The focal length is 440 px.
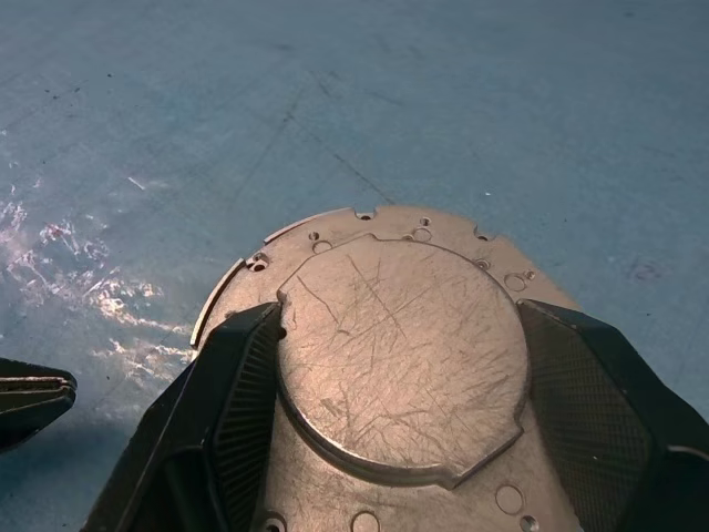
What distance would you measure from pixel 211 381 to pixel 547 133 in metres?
0.203

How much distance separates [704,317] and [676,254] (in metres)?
0.028

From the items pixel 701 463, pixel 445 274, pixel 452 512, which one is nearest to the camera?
pixel 701 463

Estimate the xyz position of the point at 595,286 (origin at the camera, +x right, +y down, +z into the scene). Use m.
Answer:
(0.095, 0.008, 0.167)

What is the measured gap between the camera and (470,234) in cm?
12.1

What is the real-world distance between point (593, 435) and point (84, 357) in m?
0.149

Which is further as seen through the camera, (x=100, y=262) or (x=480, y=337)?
(x=100, y=262)

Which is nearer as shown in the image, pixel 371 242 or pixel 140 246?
pixel 371 242

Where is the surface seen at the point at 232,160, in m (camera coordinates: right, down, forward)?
(-0.054, -0.049, 0.201)

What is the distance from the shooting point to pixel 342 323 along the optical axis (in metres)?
0.100

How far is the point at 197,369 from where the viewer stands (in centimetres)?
7.2

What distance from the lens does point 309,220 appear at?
127 millimetres

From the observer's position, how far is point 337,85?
0.228 meters

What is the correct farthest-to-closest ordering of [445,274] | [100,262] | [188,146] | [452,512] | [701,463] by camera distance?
[188,146]
[100,262]
[445,274]
[452,512]
[701,463]

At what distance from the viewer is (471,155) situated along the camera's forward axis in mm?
203

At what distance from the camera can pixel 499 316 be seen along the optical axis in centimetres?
9.9

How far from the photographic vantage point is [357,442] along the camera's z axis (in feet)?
0.275

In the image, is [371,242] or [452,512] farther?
[371,242]

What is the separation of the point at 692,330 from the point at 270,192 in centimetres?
17.3

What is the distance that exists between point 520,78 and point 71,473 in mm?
260

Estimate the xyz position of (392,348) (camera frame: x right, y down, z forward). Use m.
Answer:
(0.010, 0.018, 0.095)

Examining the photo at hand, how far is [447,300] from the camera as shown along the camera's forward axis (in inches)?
3.99

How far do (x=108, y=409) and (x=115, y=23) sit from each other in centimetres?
23.3
